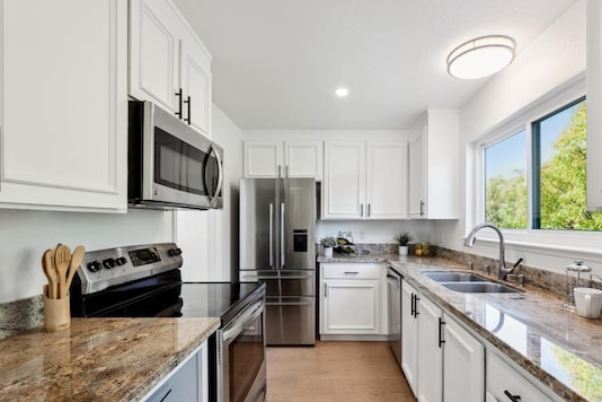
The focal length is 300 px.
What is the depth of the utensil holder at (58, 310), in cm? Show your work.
Edges: (48, 284), (48, 331)
Actual span across the view ≈ 15.6 cm
Apparent span = 331 − 284 = 47 px
Distance from the camera = focal length × actual span / apparent span = 300 × 15.6 / 47 = 99.6 cm
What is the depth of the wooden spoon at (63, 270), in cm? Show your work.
Edges: (61, 243), (61, 297)
Actual span across the view ≈ 18.2 cm
Apparent span = 297 − 243 = 54 px
Distance from the camera = focal length × actual span / apparent span = 300 × 18.2 / 54 = 101.1 cm
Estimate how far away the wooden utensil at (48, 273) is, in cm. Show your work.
Edges: (47, 249), (52, 298)
Actual span across the view ≈ 16.1 cm
Apparent span = √((52 − 47)² + (298 − 249)²) = 49 px
Distance from the camera = focal length × actual span / apparent span = 300 × 16.1 / 49 = 98.6 cm
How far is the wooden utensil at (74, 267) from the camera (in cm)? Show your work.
Edges: (81, 245), (65, 289)
Actual span across the view ≈ 16.4 cm
Apparent span = √((81 − 65)² + (289 − 245)²) = 47 px
Distance from the camera = focal length × actual span / apparent span = 300 × 16.4 / 47 = 104.7 cm
